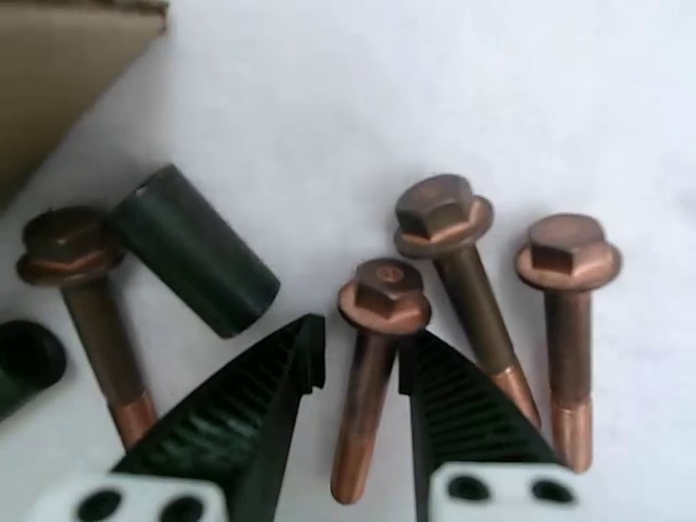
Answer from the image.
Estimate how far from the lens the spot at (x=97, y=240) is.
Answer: The spot at (x=97, y=240) has a depth from the camera of 4.3 inches.
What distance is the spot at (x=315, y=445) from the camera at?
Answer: The distance between the lens and the spot at (x=315, y=445) is 5.8 inches.
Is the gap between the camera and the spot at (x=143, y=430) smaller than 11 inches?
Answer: yes
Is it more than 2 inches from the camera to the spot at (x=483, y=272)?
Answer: yes
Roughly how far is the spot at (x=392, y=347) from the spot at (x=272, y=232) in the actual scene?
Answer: The straight-line distance between the spot at (x=392, y=347) and the spot at (x=272, y=232) is 1.6 inches.
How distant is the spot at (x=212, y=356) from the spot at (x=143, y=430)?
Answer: The 3D distance between the spot at (x=143, y=430) and the spot at (x=212, y=356) comes to 1.1 inches.
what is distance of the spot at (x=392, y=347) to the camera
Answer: The estimated depth of the spot at (x=392, y=347) from the camera is 4.8 inches.
